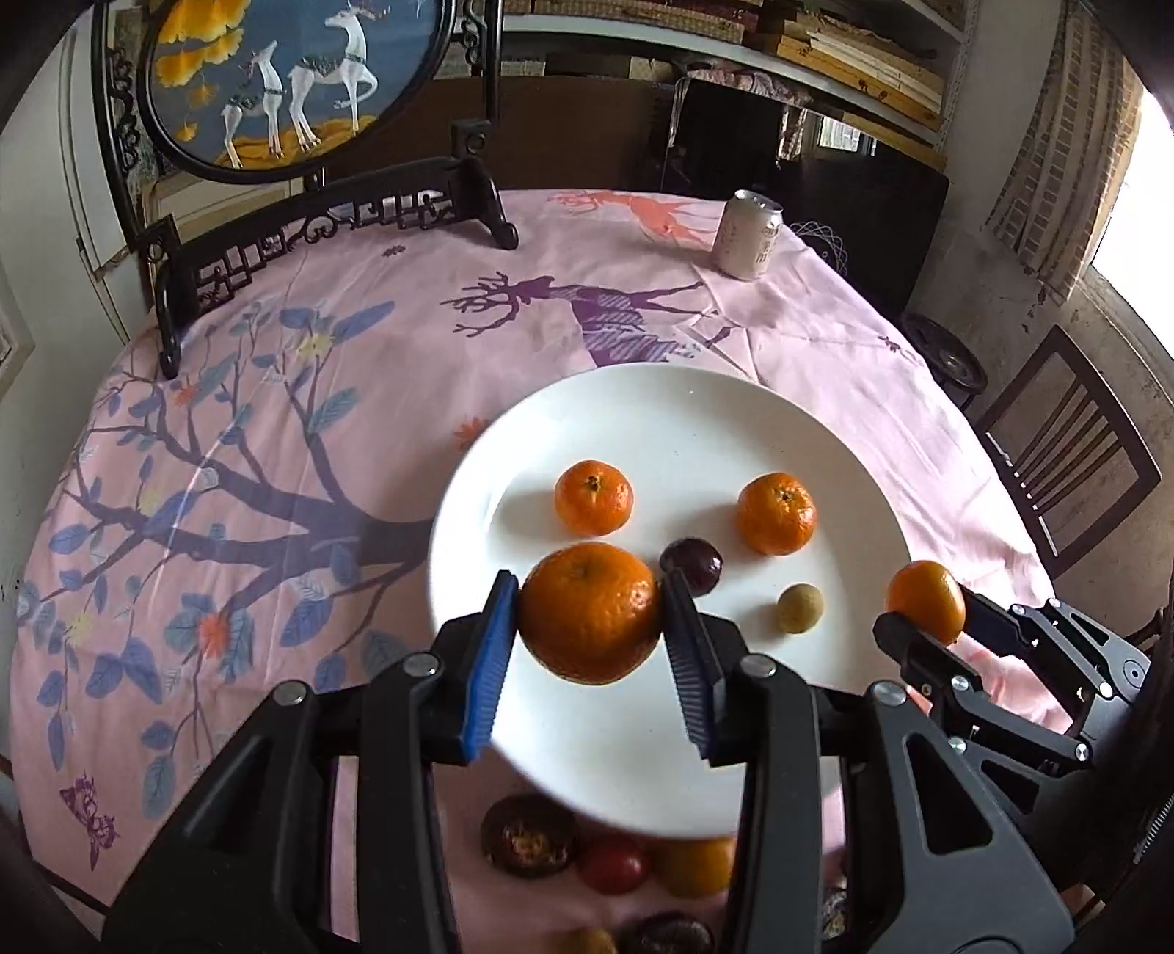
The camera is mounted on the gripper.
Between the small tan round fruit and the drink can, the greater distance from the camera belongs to the drink can.
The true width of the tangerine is 3.6 cm.
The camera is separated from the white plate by 27.4 cm.
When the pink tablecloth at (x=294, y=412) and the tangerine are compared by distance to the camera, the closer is the tangerine.
